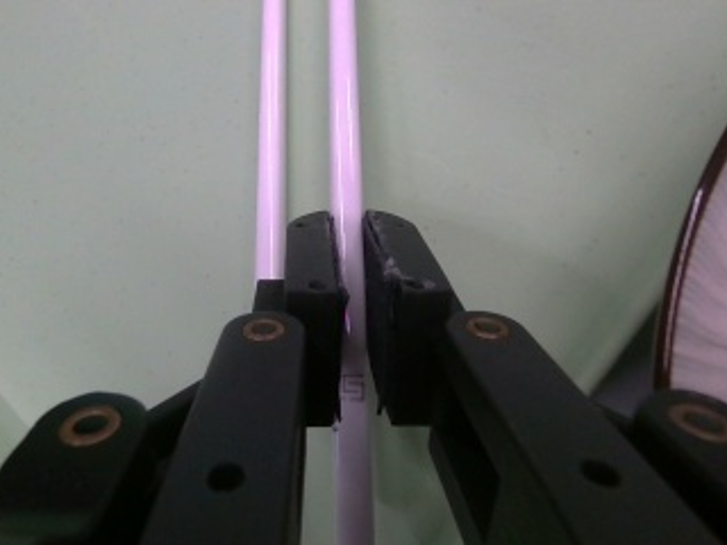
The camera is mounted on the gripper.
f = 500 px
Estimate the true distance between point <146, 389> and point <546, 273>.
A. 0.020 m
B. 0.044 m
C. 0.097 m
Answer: C
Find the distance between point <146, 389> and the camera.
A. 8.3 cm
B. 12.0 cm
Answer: B
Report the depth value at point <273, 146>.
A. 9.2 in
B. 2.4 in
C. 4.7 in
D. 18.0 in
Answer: C
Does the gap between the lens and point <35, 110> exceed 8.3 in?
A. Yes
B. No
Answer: B
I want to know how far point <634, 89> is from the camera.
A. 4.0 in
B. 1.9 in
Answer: A
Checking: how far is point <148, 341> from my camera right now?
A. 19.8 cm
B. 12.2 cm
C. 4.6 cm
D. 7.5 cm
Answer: B
